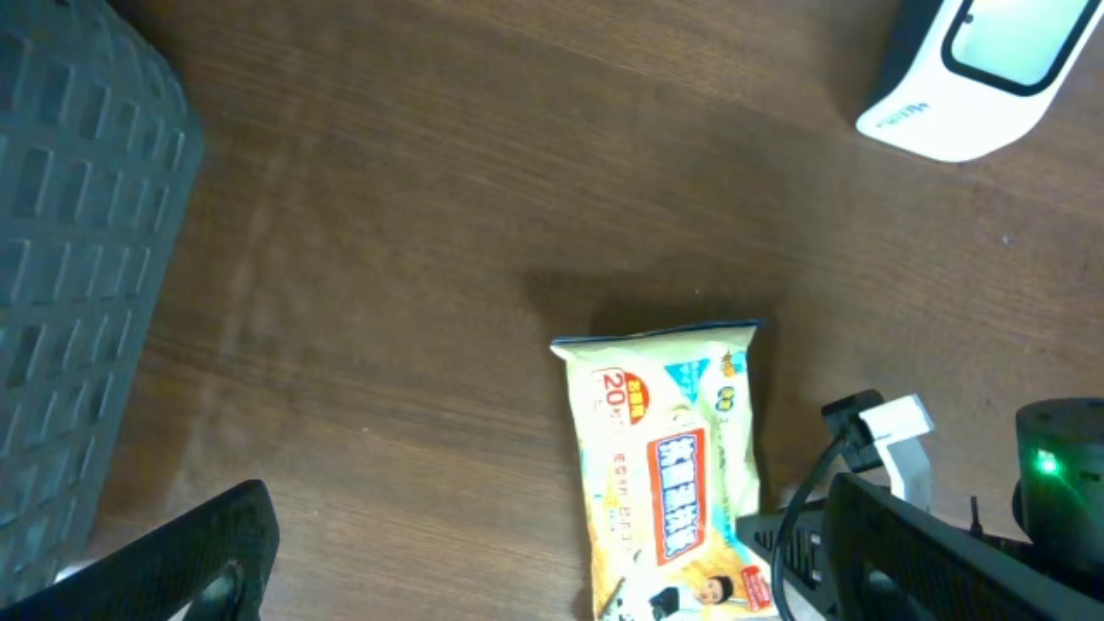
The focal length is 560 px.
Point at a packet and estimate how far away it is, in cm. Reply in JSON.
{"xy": [658, 382], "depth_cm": 34.8}
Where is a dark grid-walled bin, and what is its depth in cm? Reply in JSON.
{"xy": [100, 135], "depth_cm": 24.1}
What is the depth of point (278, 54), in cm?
35.9
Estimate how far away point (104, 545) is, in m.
0.359
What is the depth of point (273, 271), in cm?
36.2
